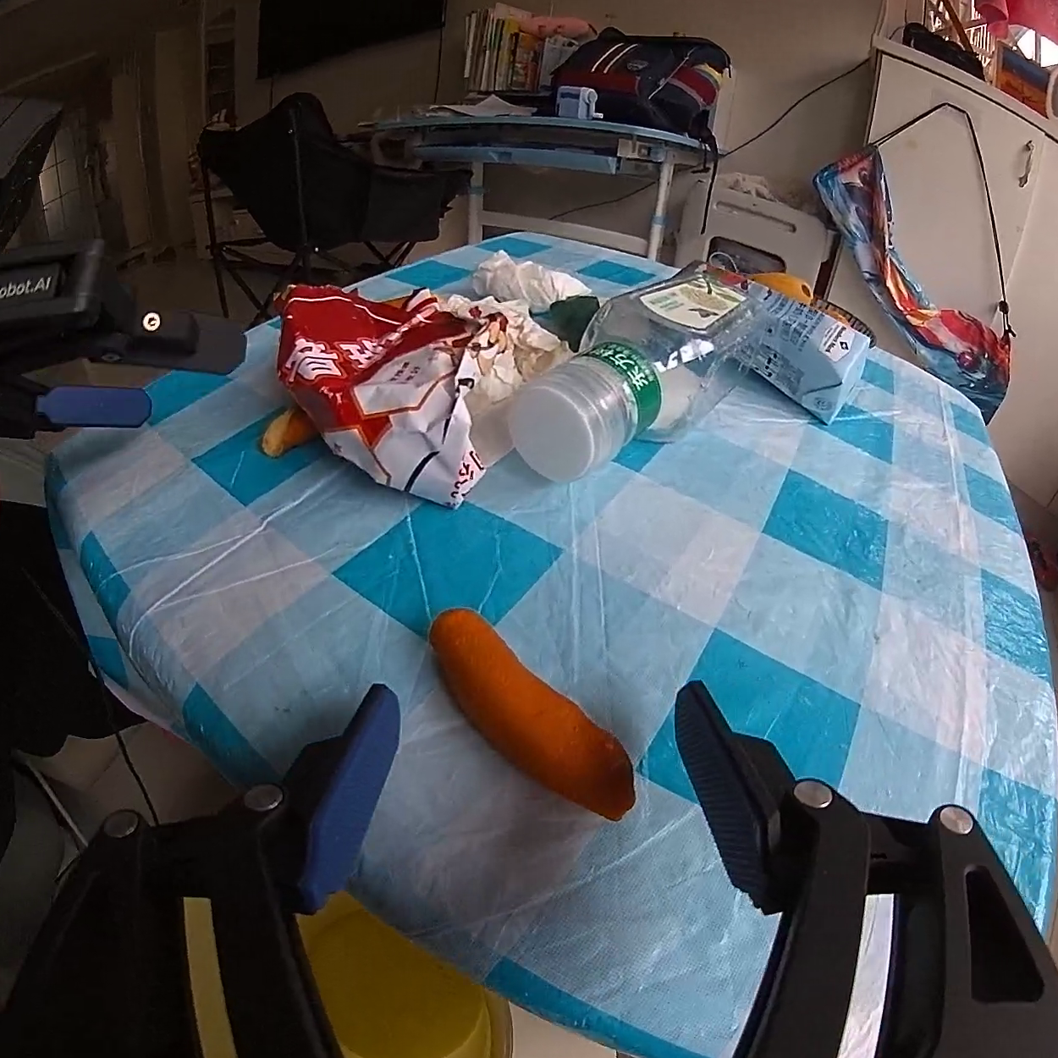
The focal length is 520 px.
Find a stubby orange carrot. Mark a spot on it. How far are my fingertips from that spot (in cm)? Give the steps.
Where the fingertips would meet: pixel (541, 707), depth ≈ 12.9 cm
Stubby orange carrot: pixel (535, 728), depth ≈ 11.6 cm
Forward = object depth − fingertip depth = 11.6 − 12.9 = -1.3 cm
Right of the fingertips ≈ -0.1 cm
Down from the fingertips ≈ 0.1 cm
Straight-line distance = √(forward² + right² + down²) = √((-1.3)² + (-0.1)² + 0.1²) = 1.3 cm
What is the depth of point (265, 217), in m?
0.86
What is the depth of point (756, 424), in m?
0.25
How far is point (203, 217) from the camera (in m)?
1.77
